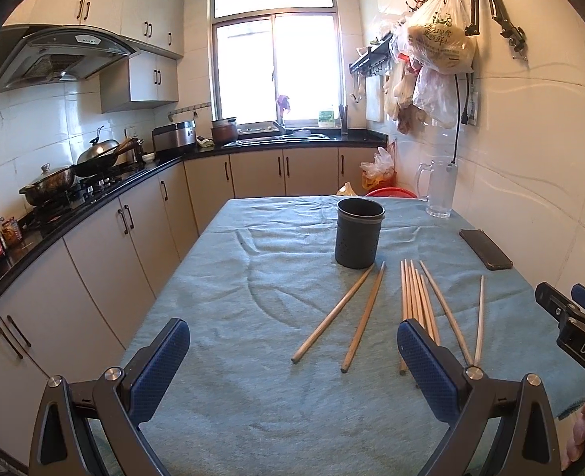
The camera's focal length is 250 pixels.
1. Is pixel <457, 109> nearer to the camera than pixel <202, 173>, or the other way round?
pixel <457, 109>
2. how far away is pixel <329, 451> from the camera in this shot
Measure in centimetres.
15.3 centimetres
3. Estimate the distance that separates pixel <232, 305> and pixel <202, 173>. Measure in centimetres.
150.3 centimetres
4. Who's farther from the camera here, pixel <232, 305> or pixel <370, 329>?
pixel <232, 305>
